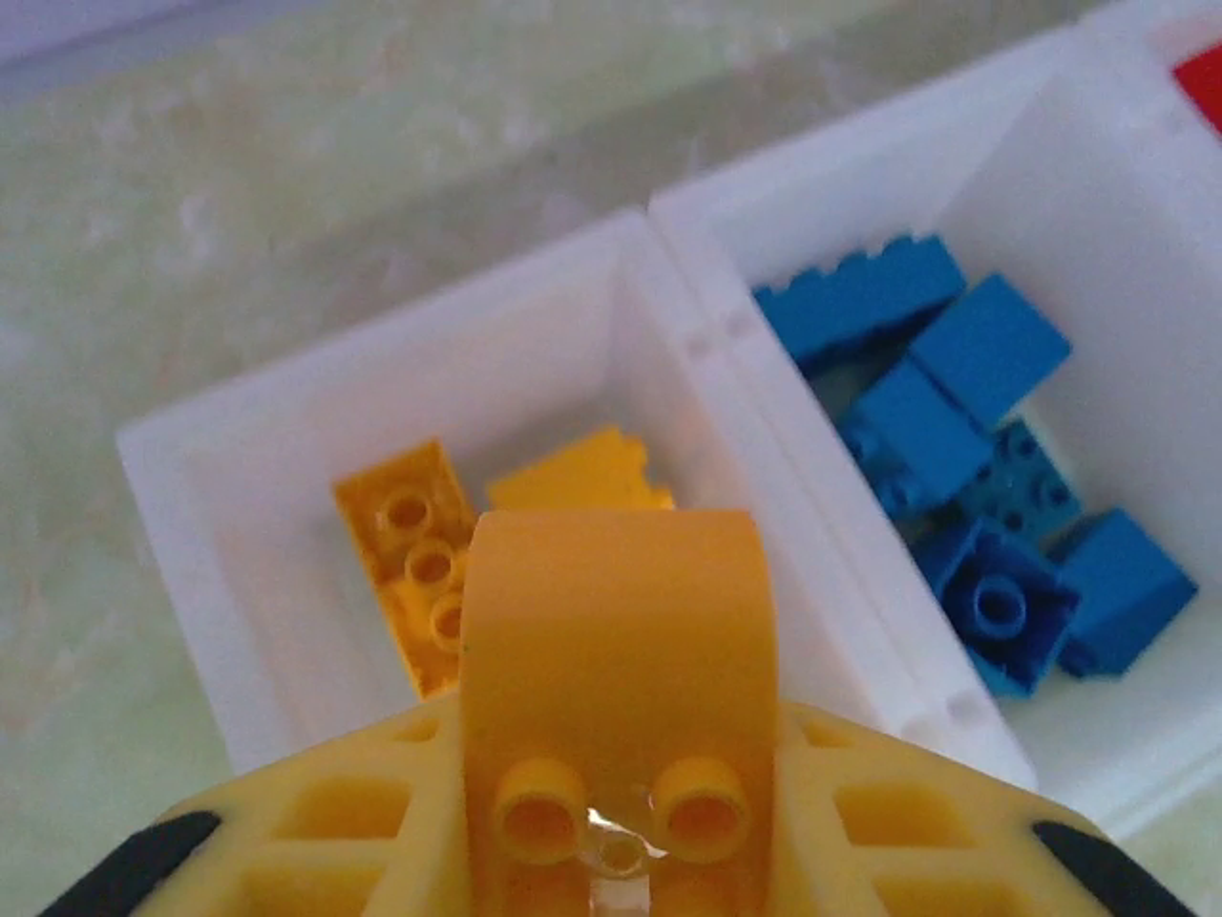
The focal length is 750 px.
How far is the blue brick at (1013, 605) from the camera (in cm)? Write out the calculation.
True span ≈ 3.8 cm
Endpoints: (965, 523), (1049, 667)
Apparent span = √((1049 − 965)² + (667 − 523)²) = 167 px
Depth = focal length × true span ÷ apparent span = 750 × 3.8 ÷ 167 = 17.1 cm
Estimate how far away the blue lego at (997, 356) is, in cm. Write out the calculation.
True span ≈ 3.1 cm
Endpoints: (950, 309), (1029, 389)
Apparent span = √((1029 − 950)² + (389 − 309)²) = 112 px
Depth = focal length × true span ÷ apparent span = 750 × 3.1 ÷ 112 = 20.8 cm
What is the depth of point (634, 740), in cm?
6.9
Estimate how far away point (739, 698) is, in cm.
6.9
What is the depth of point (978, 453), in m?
0.185
